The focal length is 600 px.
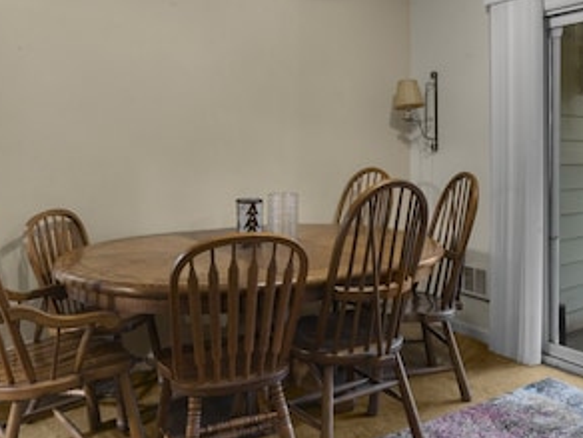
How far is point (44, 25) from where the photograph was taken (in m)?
2.98

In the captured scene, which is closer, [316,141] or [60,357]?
[60,357]

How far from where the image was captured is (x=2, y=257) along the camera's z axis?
3023 mm

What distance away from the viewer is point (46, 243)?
2.96m

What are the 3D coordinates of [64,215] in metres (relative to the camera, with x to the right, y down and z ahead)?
(-1.07, -0.04, 3.03)

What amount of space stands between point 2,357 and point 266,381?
849 mm

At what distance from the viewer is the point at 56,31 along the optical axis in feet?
9.89

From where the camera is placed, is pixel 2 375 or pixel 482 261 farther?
pixel 482 261

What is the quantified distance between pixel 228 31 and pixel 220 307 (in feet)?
6.36

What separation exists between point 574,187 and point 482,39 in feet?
3.46

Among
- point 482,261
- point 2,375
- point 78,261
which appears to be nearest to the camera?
point 2,375

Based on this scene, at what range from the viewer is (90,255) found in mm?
2708

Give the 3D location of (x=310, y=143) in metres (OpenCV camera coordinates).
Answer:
(0.13, -0.50, 3.81)

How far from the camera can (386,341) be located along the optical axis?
2387mm

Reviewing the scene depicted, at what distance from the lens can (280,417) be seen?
88.2 inches

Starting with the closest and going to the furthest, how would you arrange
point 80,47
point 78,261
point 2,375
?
point 2,375 → point 78,261 → point 80,47

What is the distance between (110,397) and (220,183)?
1217 mm

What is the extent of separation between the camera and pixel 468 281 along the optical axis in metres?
3.84

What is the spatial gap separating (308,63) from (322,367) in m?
2.08

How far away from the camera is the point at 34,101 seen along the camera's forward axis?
3005 millimetres

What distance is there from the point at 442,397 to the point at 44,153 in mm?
2268

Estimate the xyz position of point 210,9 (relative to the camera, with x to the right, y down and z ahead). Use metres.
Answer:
(-0.46, -1.22, 3.38)

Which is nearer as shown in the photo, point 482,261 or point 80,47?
point 80,47
